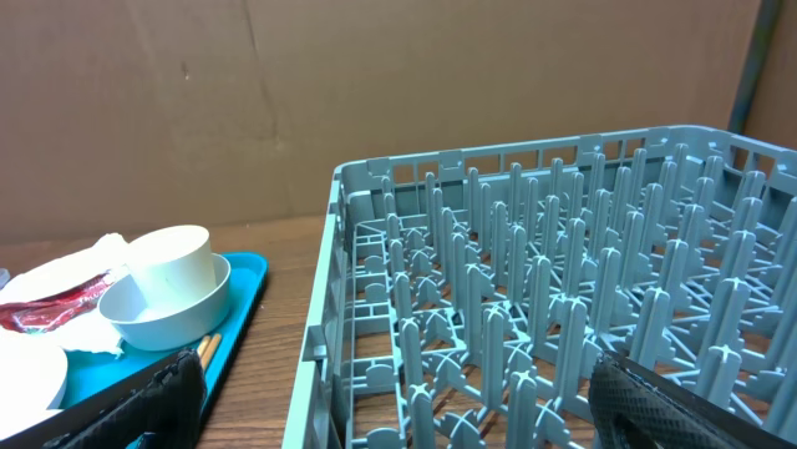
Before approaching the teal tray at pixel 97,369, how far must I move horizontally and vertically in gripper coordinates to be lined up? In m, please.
The in-plane displacement from the gripper axis to the teal tray at pixel 97,369 amounts to 0.271 m to the left and 0.201 m down.

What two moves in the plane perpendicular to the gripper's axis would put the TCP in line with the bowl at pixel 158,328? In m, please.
The in-plane displacement from the gripper axis to the bowl at pixel 158,328 amounts to 0.210 m to the left and 0.160 m down.

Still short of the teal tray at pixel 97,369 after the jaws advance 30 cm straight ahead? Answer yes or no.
no

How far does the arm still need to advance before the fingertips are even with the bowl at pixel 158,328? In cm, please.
Projected onto the approach axis, the distance from the fingertips to the bowl at pixel 158,328 comes to 21.0 cm.

